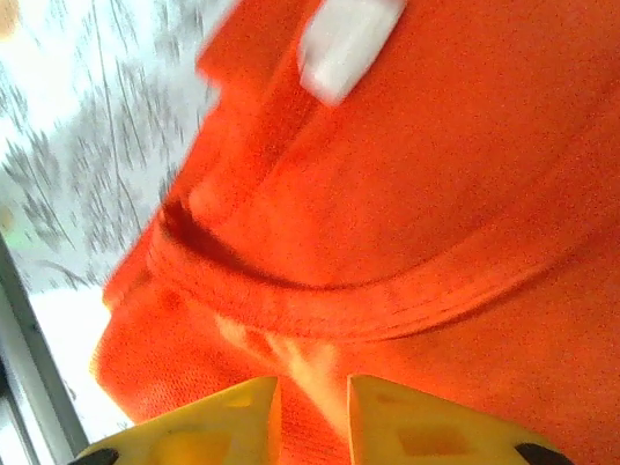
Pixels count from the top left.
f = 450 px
Would the white label at (352, 32) be more than 170 millimeters from the camera in this shot? Yes or no?
no
How far is the inside-out t-shirt at (491, 215) from where the picture was taken? A rough figure will do. Tell me briefly.
Looks like 104 millimeters.
Which is nearest the camera out of pixel (383, 423) and pixel (460, 120)? Answer in a sentence.
The nearer one is pixel (383, 423).
Okay, pixel (548, 4) versus pixel (236, 165): which one's closer to the camera? Tell me briefly.
Pixel (548, 4), I think.
How much is the distance from the inside-out t-shirt at (491, 215) to pixel (236, 165)? A rough figure will do. Answer in a sentence.
They're about 68 millimeters apart.
What's the distance from my viewpoint to pixel (78, 1)? A rough figure will do. Answer in a sentence.
Its depth is about 200 millimeters.
Is the separation between pixel (35, 46) and the camera under 100 millimeters? Yes or no?
no
What's the camera's distance to pixel (155, 361)? A rough figure will do. Tell me briefly.
About 142 millimeters from the camera.
